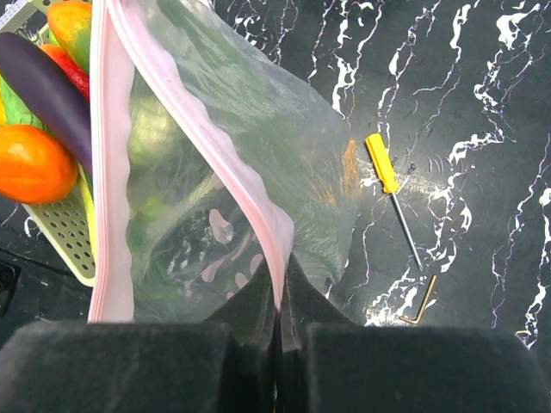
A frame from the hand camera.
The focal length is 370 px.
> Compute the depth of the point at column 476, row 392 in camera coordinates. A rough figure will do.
Its depth is about 3 centimetres.
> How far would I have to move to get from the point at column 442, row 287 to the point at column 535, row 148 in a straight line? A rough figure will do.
Roughly 19 centimetres.
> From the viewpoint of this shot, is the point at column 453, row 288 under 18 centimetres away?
no
